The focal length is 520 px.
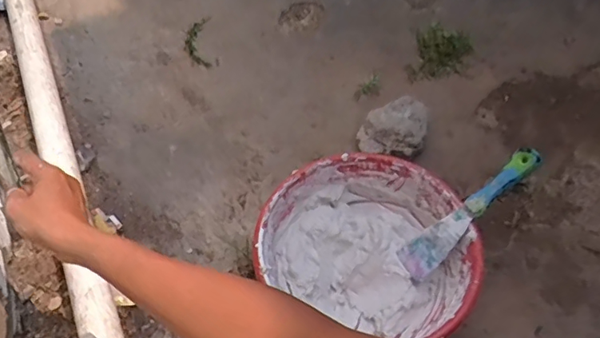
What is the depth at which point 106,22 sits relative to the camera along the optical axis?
96.9cm

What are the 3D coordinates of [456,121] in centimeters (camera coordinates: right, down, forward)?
(24.9, -7.5, 84.0)

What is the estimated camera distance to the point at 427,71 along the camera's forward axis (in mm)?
887

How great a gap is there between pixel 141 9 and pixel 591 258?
2.813ft

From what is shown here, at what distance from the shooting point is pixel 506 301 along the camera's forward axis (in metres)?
0.671

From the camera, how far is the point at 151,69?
0.895 meters

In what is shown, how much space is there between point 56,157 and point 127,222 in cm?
13.3

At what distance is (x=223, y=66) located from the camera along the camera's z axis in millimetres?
896

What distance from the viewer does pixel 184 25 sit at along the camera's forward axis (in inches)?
37.26

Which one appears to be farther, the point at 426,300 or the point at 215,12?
the point at 215,12

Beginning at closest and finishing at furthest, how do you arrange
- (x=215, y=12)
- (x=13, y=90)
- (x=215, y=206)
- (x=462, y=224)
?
(x=462, y=224) → (x=215, y=206) → (x=13, y=90) → (x=215, y=12)

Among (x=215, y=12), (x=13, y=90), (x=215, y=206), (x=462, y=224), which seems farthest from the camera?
(x=215, y=12)

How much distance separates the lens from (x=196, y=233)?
71.6 centimetres

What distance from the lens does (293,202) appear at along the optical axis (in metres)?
0.680

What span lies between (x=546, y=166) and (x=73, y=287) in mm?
702

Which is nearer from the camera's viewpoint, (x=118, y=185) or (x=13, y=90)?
(x=118, y=185)

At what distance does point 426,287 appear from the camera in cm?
65.7

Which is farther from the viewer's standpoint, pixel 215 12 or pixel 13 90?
pixel 215 12

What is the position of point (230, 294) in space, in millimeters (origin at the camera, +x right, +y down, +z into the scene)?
(-52, 94, 383)

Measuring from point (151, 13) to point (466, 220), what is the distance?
0.691m

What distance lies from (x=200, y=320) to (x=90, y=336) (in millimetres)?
249

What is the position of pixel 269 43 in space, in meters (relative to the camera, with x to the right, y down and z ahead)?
(-0.055, -0.223, 0.924)

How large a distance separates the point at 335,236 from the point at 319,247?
2.6 cm
